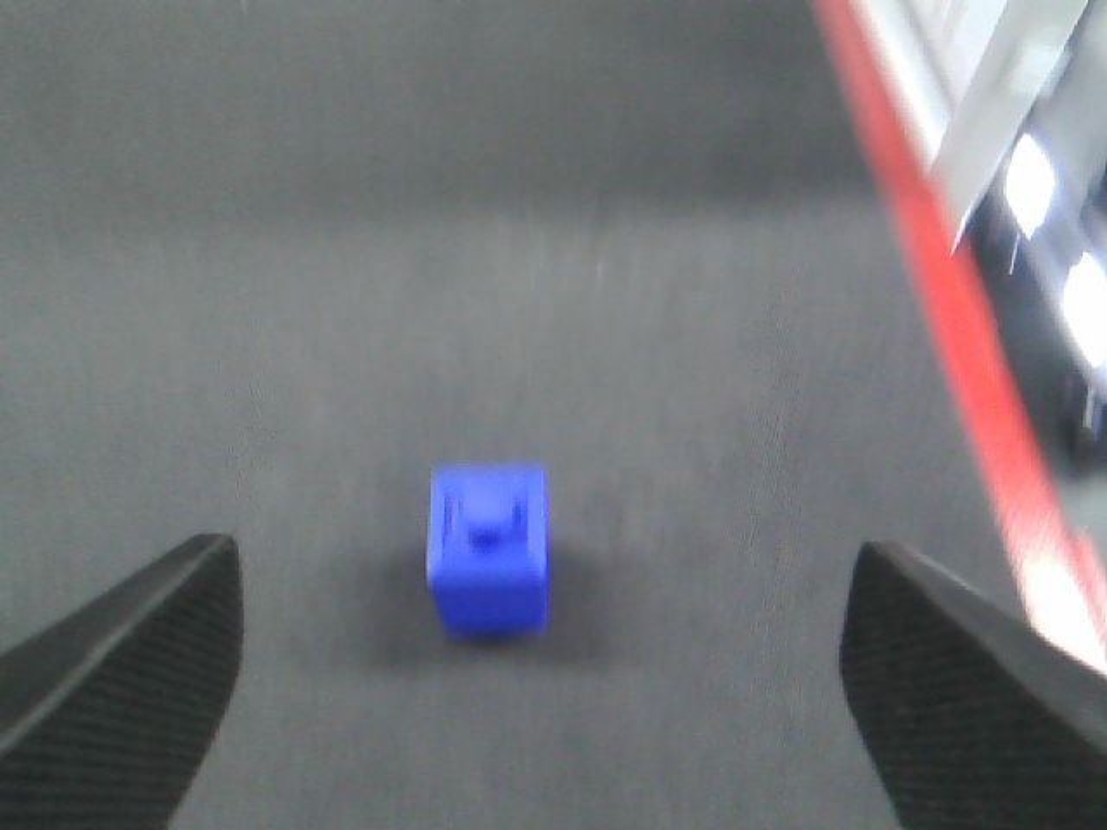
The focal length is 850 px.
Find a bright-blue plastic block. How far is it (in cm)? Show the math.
Pixel: (486, 528)
Endpoints: (428, 549), (547, 549)
Size in pixels = 547 - 428 = 119 px
True size ≈ 4.6 cm
Depth = focal length · true size / size in pixels = 850 · 4.6 / 119 = 32.9 cm
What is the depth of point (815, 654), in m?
0.39
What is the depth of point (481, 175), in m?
0.56
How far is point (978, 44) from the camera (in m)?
0.53
